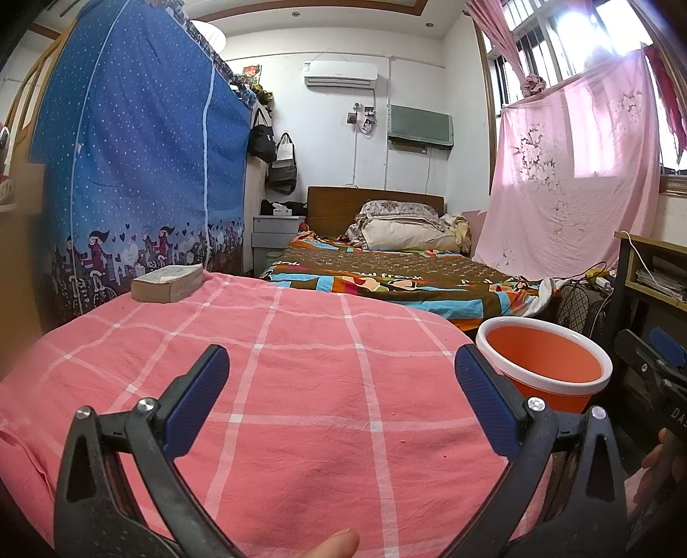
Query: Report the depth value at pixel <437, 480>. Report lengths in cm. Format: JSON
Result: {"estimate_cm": 12.8}
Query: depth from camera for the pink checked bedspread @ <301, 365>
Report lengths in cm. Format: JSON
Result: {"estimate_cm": 23.2}
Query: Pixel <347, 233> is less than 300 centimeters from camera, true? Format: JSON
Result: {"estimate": true}
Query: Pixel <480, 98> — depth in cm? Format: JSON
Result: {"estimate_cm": 168.6}
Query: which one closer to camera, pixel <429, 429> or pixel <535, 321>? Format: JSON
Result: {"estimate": "pixel <429, 429>"}
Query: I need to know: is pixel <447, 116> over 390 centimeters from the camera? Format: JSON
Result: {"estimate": false}
